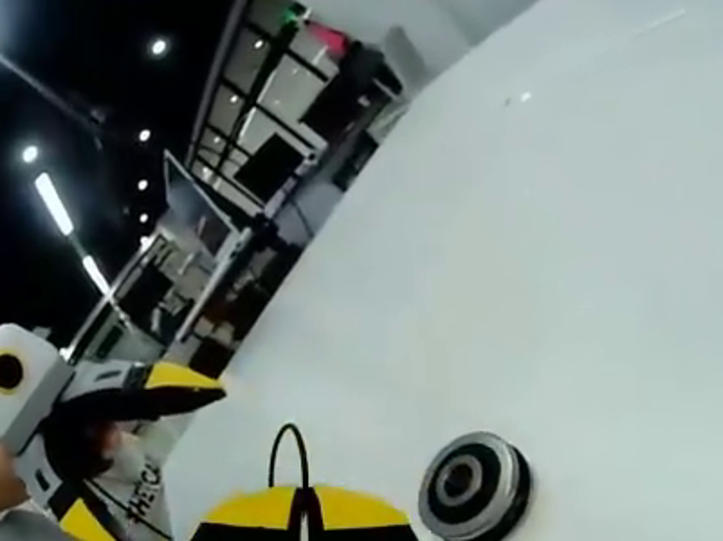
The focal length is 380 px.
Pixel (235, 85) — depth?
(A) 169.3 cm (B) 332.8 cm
(B) 332.8 cm
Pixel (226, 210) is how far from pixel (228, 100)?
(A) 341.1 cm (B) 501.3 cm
(A) 341.1 cm
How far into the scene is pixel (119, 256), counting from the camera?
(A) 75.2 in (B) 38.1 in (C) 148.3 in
(C) 148.3 in
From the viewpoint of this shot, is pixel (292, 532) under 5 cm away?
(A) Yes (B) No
(B) No
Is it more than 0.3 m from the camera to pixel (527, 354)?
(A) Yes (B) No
(B) No
